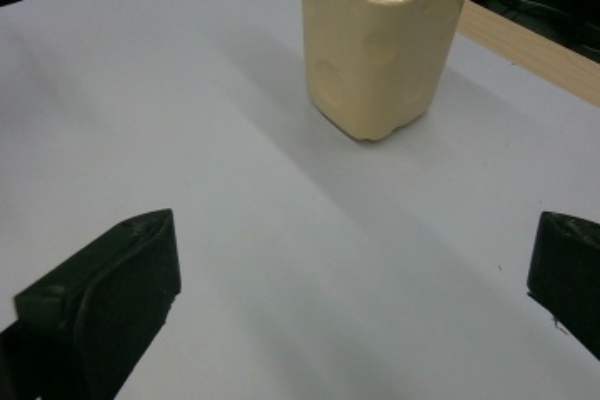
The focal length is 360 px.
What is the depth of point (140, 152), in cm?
27.3
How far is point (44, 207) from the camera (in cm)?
24.5
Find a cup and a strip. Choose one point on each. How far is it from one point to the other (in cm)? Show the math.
Cup: at (377, 64), depth ≈ 21.2 cm
Strip: at (570, 79), depth ≈ 35.2 cm
Difference in the image plane ≈ 21.4 cm
Depth difference = 35.2 - 21.2 = 14.0 cm
Straight-line distance = sqrt(difference in the image plane^2 + depth difference^2) = sqrt(21.4^2 + 14.0^2) = 25.6 cm
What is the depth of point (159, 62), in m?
0.334
